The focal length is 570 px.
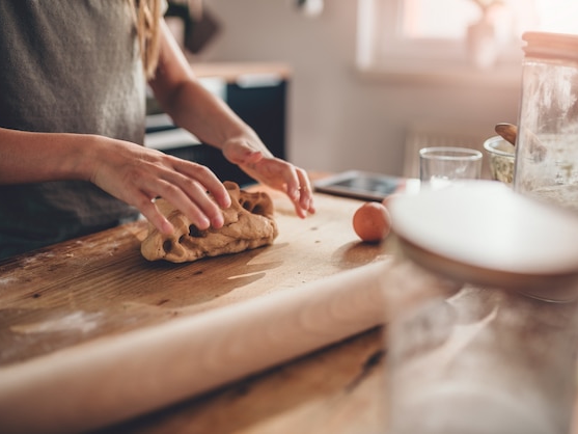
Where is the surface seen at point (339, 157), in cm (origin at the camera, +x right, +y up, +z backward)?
(29, 34, -323)

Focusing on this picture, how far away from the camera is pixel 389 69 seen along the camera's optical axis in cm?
296

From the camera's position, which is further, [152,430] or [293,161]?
[293,161]

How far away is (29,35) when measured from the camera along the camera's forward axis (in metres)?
1.08

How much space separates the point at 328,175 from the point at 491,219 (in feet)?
3.44

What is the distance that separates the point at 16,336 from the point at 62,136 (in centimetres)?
36

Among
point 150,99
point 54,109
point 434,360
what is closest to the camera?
point 434,360

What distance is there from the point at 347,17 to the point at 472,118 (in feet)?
2.78

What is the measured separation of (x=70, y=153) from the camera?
2.84 feet

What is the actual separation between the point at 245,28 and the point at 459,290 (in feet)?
9.60

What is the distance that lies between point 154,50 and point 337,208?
53 centimetres

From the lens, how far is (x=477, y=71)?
8.92 ft

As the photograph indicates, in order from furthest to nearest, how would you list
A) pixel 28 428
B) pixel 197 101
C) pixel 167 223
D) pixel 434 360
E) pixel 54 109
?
1. pixel 197 101
2. pixel 54 109
3. pixel 167 223
4. pixel 434 360
5. pixel 28 428

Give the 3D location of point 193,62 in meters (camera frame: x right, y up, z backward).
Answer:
(-0.56, 0.90, -3.33)

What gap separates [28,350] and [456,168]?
2.67ft

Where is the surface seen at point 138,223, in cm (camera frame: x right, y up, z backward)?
(-29, -1, -109)

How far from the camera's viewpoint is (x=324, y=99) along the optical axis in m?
3.18

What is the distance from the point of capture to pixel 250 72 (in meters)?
2.91

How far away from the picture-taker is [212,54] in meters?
3.49

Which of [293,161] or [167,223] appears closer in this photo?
[167,223]

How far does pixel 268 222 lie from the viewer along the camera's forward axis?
0.94 m

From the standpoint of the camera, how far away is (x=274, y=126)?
3210mm

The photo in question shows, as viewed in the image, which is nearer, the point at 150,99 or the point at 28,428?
the point at 28,428
